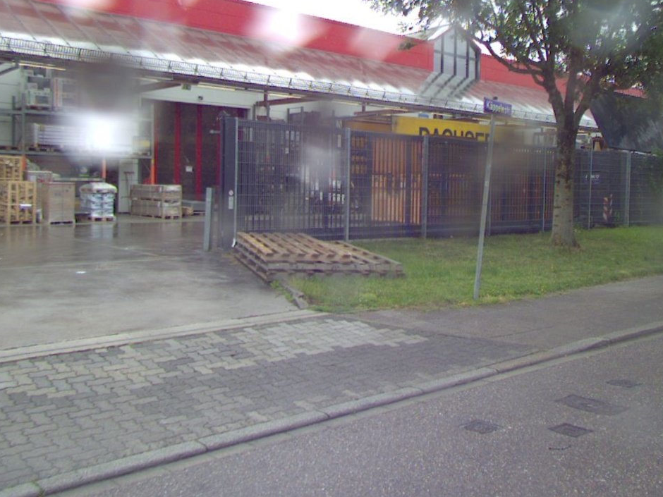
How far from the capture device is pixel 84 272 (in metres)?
10.3

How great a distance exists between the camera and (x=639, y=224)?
76.3 feet

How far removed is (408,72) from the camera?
3713cm

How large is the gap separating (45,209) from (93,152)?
15.6ft

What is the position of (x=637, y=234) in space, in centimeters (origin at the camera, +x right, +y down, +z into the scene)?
(850, -39, 1968)

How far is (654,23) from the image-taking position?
48.9 feet

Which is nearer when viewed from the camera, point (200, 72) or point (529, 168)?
point (529, 168)

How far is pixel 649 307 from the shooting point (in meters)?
9.58

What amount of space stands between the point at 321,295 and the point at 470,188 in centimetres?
992

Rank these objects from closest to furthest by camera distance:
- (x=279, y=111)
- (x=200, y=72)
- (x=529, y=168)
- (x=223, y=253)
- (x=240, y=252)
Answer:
(x=240, y=252) < (x=223, y=253) < (x=529, y=168) < (x=200, y=72) < (x=279, y=111)

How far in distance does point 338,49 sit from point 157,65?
523 inches

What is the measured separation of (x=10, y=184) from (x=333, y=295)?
1463cm

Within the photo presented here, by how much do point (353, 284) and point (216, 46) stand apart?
22.6 metres

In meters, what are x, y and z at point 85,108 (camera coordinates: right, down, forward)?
(-8.56, -4.70, 23.89)

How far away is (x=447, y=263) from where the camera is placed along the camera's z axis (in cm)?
1257

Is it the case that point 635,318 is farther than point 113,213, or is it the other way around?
point 113,213

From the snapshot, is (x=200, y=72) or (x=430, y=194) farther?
(x=200, y=72)

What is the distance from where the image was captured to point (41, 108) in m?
23.0

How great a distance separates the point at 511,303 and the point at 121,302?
4.99 meters

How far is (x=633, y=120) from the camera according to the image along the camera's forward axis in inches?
1010

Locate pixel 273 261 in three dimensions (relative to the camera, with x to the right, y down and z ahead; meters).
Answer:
(-0.81, 0.18, 9.84)

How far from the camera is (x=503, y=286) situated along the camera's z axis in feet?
33.8

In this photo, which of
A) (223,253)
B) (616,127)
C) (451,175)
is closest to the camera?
(223,253)
